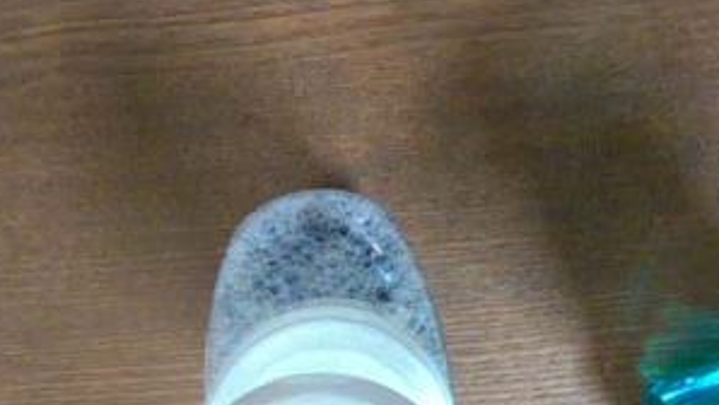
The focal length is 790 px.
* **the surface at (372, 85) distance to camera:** 25 cm.
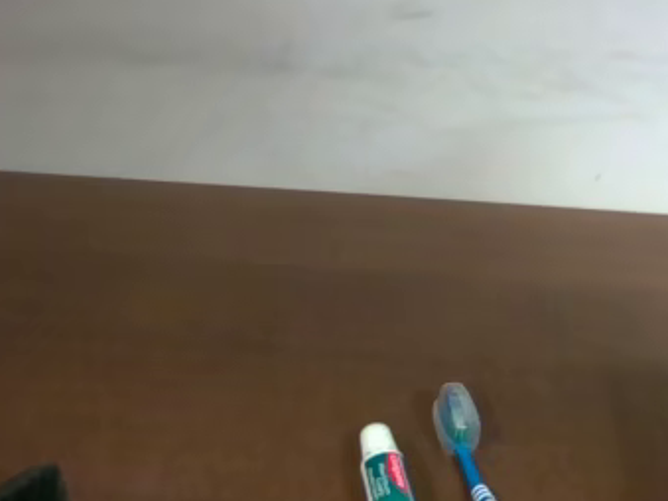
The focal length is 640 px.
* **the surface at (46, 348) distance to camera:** 41 cm.
